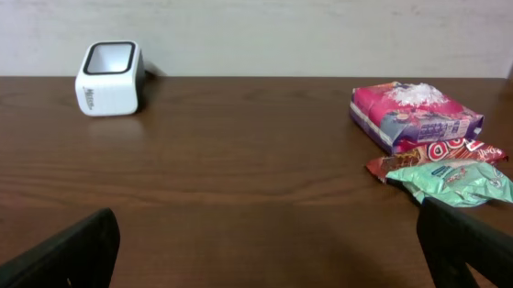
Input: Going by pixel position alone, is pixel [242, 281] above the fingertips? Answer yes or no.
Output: No.
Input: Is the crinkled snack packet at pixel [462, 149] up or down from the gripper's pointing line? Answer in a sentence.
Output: In the end effector's frame, pointing straight at the crinkled snack packet at pixel [462, 149] requires the gripper to move down.
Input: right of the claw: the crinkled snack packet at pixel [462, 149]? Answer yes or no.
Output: Yes
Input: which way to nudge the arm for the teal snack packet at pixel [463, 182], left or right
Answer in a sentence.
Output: In the photo, the teal snack packet at pixel [463, 182] is found to the right of the gripper.
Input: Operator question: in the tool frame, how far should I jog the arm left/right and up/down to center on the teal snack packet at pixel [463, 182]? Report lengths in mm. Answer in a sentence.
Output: In the gripper's frame, pointing the fingers straight at the teal snack packet at pixel [463, 182] calls for a shift of 211 millimeters to the right and 115 millimeters down.
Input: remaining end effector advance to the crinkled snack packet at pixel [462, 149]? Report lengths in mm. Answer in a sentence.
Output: Measured along the approach axis, the fingertips are short of the crinkled snack packet at pixel [462, 149] by 253 millimeters.
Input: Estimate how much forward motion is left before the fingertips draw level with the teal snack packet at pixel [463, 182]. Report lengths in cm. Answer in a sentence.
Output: The gripper's remaining advance to be level with the teal snack packet at pixel [463, 182] is 18.4 centimeters.
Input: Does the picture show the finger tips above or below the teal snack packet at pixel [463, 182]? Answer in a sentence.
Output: The finger tips appear below the teal snack packet at pixel [463, 182] in the picture.
